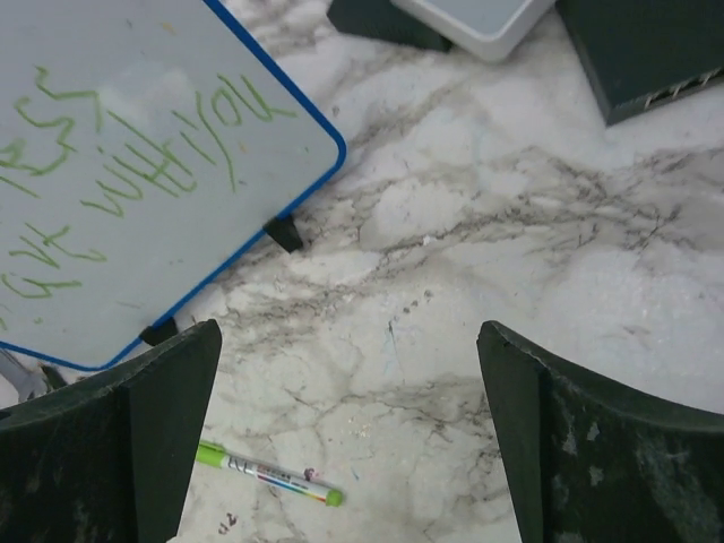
Question: How far is the board seen at (156,136) from the end of the gripper fingers?
A. 2 in
B. 8 in
C. 4 in
D. 1 in
Answer: B. 8 in

Question: Which of these is nearer to the robot's fingertips: the pen seen at (209,453) or the green cap seen at (335,497)?
A. the pen
B. the green cap
Answer: B. the green cap

